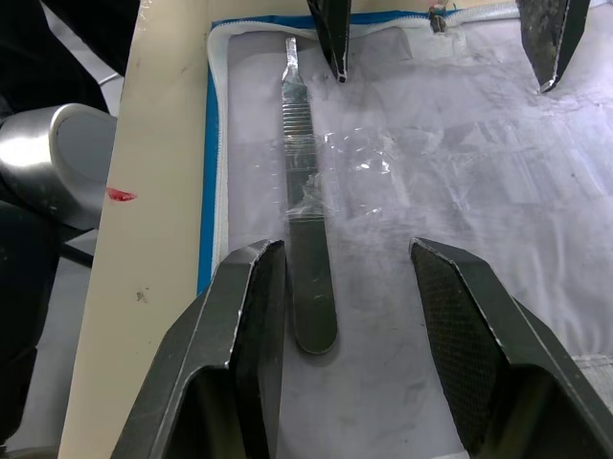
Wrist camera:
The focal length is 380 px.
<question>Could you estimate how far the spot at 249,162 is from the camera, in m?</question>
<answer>That's 0.121 meters.</answer>
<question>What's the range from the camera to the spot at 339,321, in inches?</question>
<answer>3.9 inches or so.</answer>
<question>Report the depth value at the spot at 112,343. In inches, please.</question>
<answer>Close to 3.9 inches.</answer>
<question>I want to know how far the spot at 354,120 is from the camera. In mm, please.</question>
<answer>It's 130 millimeters away.</answer>
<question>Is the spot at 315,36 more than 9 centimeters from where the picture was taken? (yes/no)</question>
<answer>yes</answer>
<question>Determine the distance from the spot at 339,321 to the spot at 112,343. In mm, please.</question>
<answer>Somewhere around 61 millimeters.</answer>
